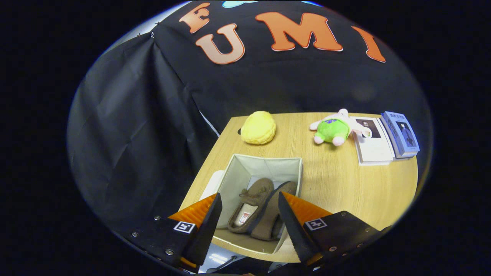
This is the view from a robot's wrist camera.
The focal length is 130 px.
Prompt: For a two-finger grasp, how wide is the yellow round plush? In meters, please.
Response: 0.146 meters.

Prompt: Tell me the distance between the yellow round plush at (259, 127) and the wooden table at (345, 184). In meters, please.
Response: 0.394 meters.

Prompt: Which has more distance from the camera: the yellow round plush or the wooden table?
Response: The yellow round plush.

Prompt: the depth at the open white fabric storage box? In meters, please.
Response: 0.311 meters.

